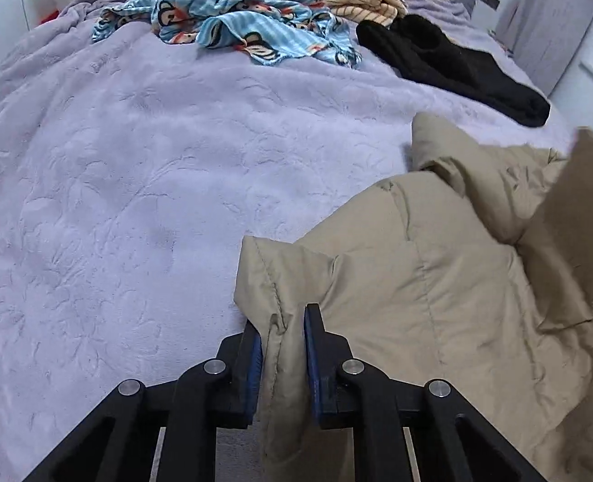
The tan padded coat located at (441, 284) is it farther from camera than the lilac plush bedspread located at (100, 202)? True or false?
false
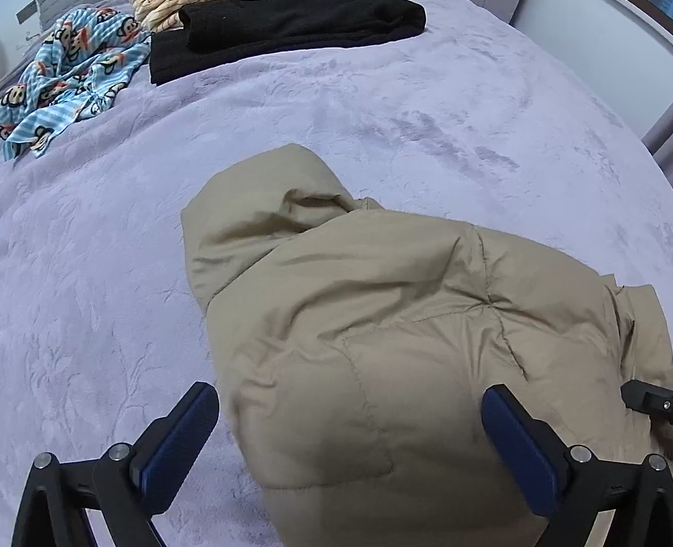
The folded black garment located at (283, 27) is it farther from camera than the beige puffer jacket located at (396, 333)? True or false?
true
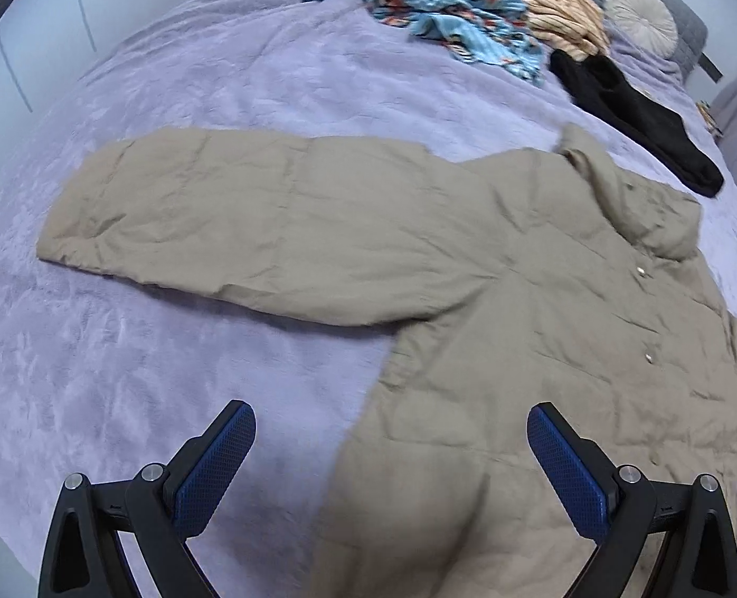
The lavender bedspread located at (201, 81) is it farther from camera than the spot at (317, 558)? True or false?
true
